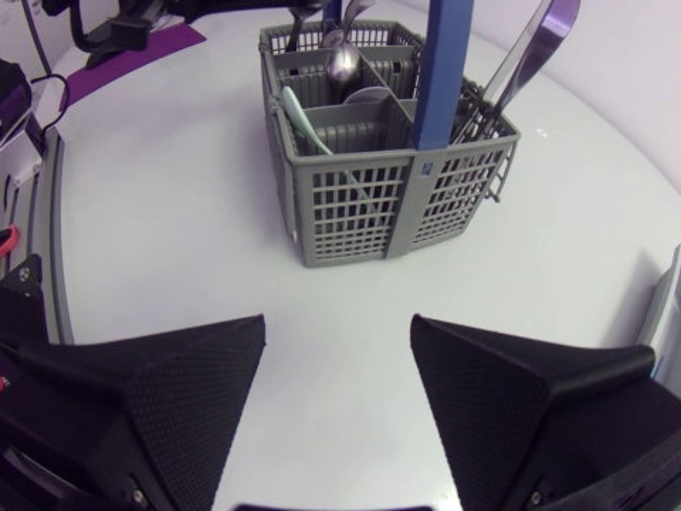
is the point at (231, 493) further away than 10 in from cam
Write 1 for yes and 0 for no.

0

How far is the point at (231, 493) from the basket located at (369, 199)? (in inches) Digits only.

8.6

Hey, which is nearer the camera, the point at (473, 230) or the basket located at (369, 199)?

basket located at (369, 199)

what is distance between the point at (353, 405) and the point at (559, 188)
(in inches) Digits only.

13.3

Which one is deeper in the image, the point at (353, 405) or the point at (559, 188)?

point at (559, 188)

what is distance of the point at (353, 156) to the camera
(in inches) Digits only.

6.6

is the point at (273, 291) further away than 7 in from cam
Write 1 for yes and 0 for no.

1

What's the distance from my viewpoint to the point at (483, 26)? (in inches) Digits only.

22.5

